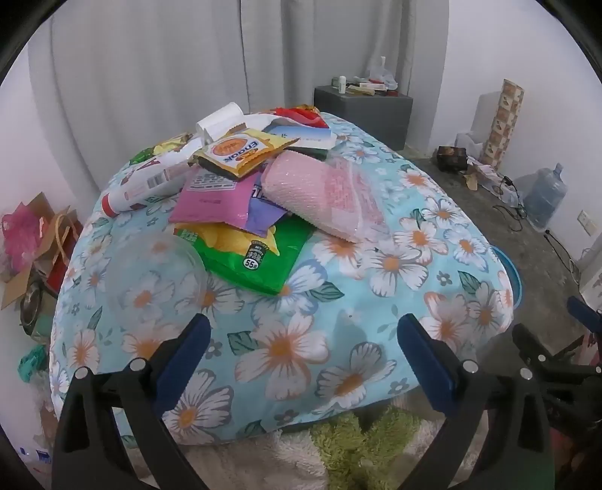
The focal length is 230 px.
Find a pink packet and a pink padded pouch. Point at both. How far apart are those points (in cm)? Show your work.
Pink packet: pixel (215, 200), depth ≈ 20.2 cm
Pink padded pouch: pixel (324, 196), depth ≈ 18.8 cm
Offset across the image ≈ 9.9 cm
Depth offset = 20.2 - 18.8 = 1.4 cm
Straight-line distance = √(offset across the image² + depth offset²) = √(9.9² + 1.4²) = 10.0 cm
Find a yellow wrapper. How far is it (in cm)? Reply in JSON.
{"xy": [245, 151], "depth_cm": 22.7}
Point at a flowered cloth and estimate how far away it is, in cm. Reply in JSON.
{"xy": [339, 339], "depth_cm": 14.8}
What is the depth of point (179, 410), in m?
0.12
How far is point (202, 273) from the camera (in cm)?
18.1
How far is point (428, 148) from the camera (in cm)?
133.2
